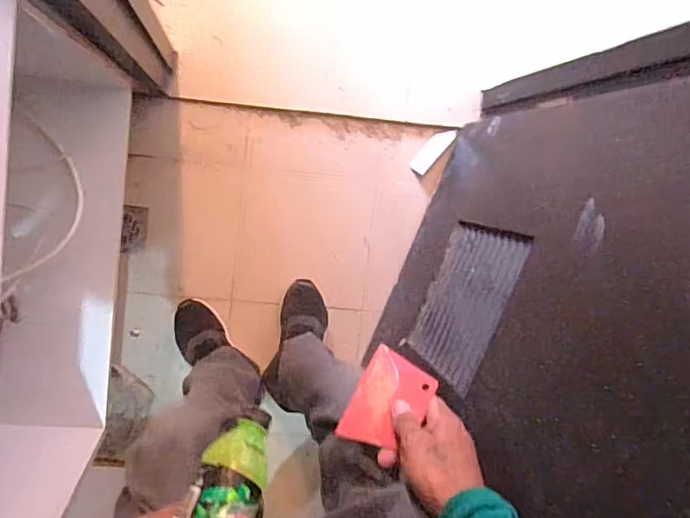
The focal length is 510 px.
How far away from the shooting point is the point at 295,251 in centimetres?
117.6

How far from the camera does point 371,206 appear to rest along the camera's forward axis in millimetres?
1183

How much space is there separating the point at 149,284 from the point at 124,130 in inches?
15.28

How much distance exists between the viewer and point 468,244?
96.7cm

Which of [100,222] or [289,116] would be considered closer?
[100,222]

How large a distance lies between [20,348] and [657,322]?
0.871 meters

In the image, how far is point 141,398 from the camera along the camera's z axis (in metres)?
1.099

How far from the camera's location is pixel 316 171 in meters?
1.148

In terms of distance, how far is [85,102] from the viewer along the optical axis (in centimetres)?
79.0

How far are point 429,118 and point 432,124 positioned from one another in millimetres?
15

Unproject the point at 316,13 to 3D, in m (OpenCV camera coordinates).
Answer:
(-0.061, -0.516, 1.041)

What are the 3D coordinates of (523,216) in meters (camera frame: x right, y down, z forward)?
(0.320, -0.078, 0.957)

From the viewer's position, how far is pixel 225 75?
102.4 centimetres

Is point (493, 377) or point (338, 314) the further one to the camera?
point (338, 314)

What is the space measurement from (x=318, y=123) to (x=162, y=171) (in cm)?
35.6

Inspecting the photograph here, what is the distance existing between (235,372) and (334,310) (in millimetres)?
346

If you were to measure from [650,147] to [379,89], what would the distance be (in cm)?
54.2

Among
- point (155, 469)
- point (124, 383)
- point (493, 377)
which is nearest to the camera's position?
point (155, 469)

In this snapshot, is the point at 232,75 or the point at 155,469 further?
the point at 232,75

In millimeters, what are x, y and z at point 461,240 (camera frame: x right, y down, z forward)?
(219, -37, 991)

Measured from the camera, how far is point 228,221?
1.115 m

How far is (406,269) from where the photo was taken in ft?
3.840

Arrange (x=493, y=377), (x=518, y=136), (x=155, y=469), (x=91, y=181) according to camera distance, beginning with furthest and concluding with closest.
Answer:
1. (x=518, y=136)
2. (x=91, y=181)
3. (x=493, y=377)
4. (x=155, y=469)
